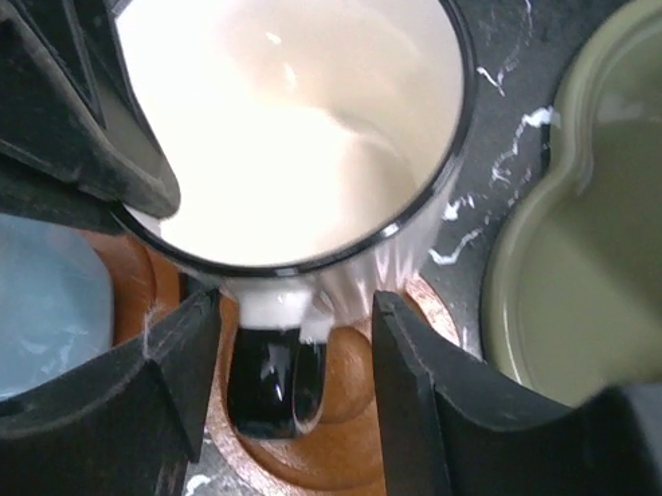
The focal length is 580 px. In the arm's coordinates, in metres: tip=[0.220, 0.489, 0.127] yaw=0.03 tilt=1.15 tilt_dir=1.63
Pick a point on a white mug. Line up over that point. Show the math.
White mug: at (297, 50)
Going straight down, the gripper lands at: (290, 299)
Error right in the image: about 0.002 m
Error up in the image: about 0.067 m
Image right, in the arm's axes = (cos(yaw), sin(yaw)) = (cos(0.03), sin(0.03)) = (1.000, 0.030)
Image up, in the arm's axes = (-sin(yaw), cos(yaw)) = (-0.030, 1.000)
Move = error right * image right + error up * image up = 0.002 * (1.000, 0.030) + 0.067 * (-0.030, 1.000) = (0.000, 0.067) m
Goal = tip + move = (0.220, 0.489) + (0.000, 0.067) = (0.220, 0.556) m
Length of the move = sqrt(0.000^2 + 0.067^2) = 0.067 m
Lined up before the move (within 0.02 m)? 0.067 >= 0.02, so no
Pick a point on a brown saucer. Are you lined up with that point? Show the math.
Brown saucer: at (317, 472)
Going straight down, the gripper lands at: (290, 299)
Error right in the image: about 0.000 m
Error up in the image: about -0.054 m
Image right, in the arm's axes = (cos(yaw), sin(yaw)) = (cos(0.03), sin(0.03)) = (1.000, 0.030)
Image up, in the arm's axes = (-sin(yaw), cos(yaw)) = (-0.030, 1.000)
Move = error right * image right + error up * image up = 0.000 * (1.000, 0.030) + (-0.054) * (-0.030, 1.000) = (0.002, -0.054) m
Goal = tip + move = (0.220, 0.489) + (0.002, -0.054) = (0.222, 0.435) m
Length of the move = sqrt(0.002^2 + (-0.054)^2) = 0.054 m
Lined up (within 0.02 m)? 0.054 >= 0.02, so no
